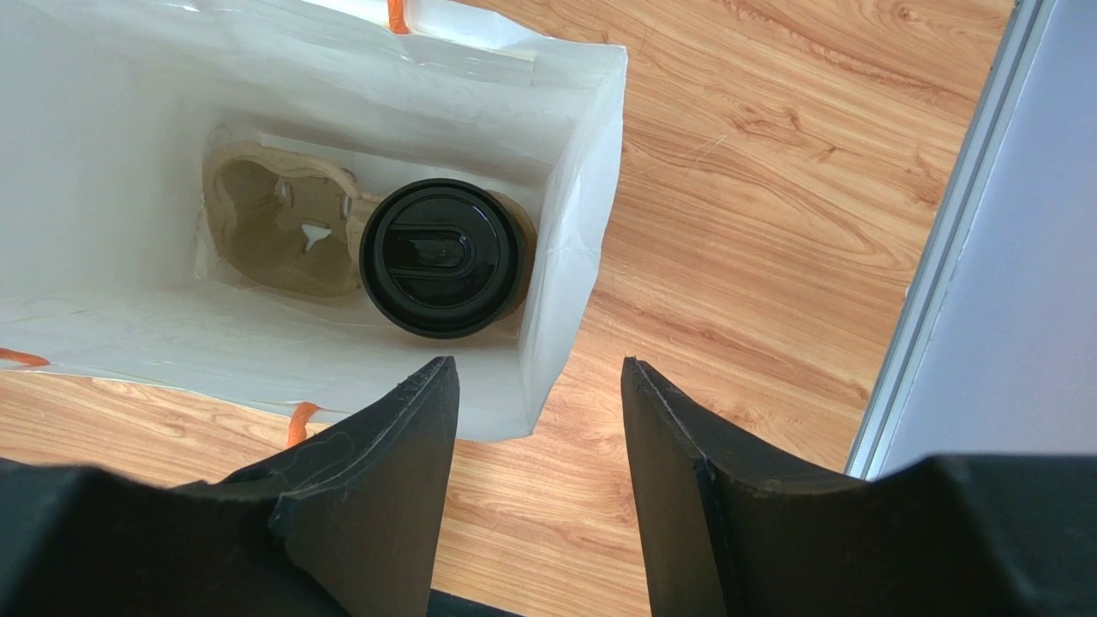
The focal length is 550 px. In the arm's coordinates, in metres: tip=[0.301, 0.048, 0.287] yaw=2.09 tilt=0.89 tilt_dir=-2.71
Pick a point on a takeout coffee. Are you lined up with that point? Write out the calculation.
Takeout coffee: at (444, 258)
Spot straight below the gripper: (534, 364)
Offset right in the picture ≈ -0.037 m
Offset up in the picture ≈ 0.043 m
Picture right, in the arm's axes = (cos(yaw), sin(yaw)) = (cos(2.09), sin(2.09)) = (-0.496, 0.868)
Picture up, in the arm's axes = (-sin(yaw), cos(yaw)) = (-0.868, -0.496)
Move = offset right × picture right + offset up × picture up = -0.037 × (-0.496, 0.868) + 0.043 × (-0.868, -0.496) = (-0.019, -0.053) m
Goal = tip + move = (0.301, 0.048) + (-0.019, -0.053) = (0.282, -0.005) m
Length of the move = √((-0.019)² + (-0.053)²) = 0.056 m
Lined up (within 0.02 m)? 0.056 ≥ 0.02, so no
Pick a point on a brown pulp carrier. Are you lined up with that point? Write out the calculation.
Brown pulp carrier: at (276, 232)
Spot straight below the gripper: (534, 364)
Offset right in the picture ≈ -0.164 m
Offset up in the picture ≈ 0.070 m
Picture right, in the arm's axes = (cos(yaw), sin(yaw)) = (cos(2.09), sin(2.09)) = (-0.496, 0.868)
Picture up, in the arm's axes = (-sin(yaw), cos(yaw)) = (-0.868, -0.496)
Move = offset right × picture right + offset up × picture up = -0.164 × (-0.496, 0.868) + 0.070 × (-0.868, -0.496) = (0.021, -0.177) m
Goal = tip + move = (0.301, 0.048) + (0.021, -0.177) = (0.322, -0.129) m
Length of the move = √(0.021² + (-0.177)²) = 0.178 m
Lined up (within 0.02 m)? 0.178 ≥ 0.02, so no
